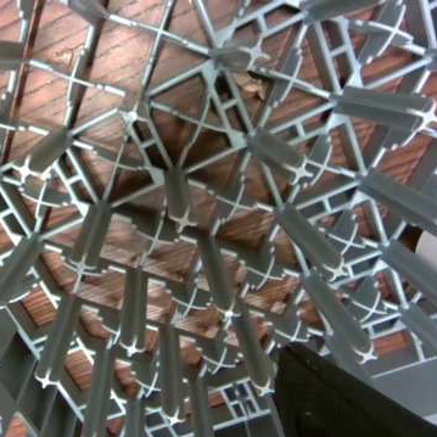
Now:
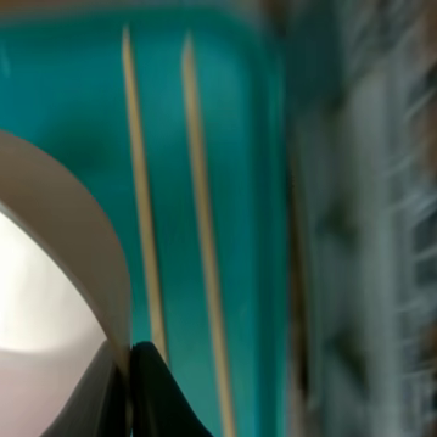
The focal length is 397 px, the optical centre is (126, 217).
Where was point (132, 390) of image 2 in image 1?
on the gripper
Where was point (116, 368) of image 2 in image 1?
on the gripper
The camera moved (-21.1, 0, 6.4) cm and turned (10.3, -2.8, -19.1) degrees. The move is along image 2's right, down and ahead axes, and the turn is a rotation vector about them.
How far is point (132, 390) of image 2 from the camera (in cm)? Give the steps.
Same point in image 1: it moves with the camera, so can't triangulate
Estimated depth ≈ 8.0 cm
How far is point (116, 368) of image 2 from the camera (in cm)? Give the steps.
Same point in image 1: it moves with the camera, so can't triangulate
Estimated depth ≈ 7.8 cm
